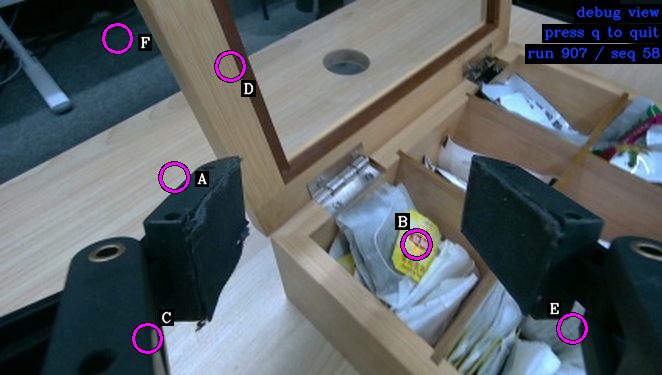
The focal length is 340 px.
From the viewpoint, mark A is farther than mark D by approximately 5.9 in.
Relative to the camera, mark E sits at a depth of 5.6 in.
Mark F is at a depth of 62.9 in.
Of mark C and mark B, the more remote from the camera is mark B.
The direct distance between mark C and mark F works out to 77.8 in.
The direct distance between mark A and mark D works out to 6.9 in.
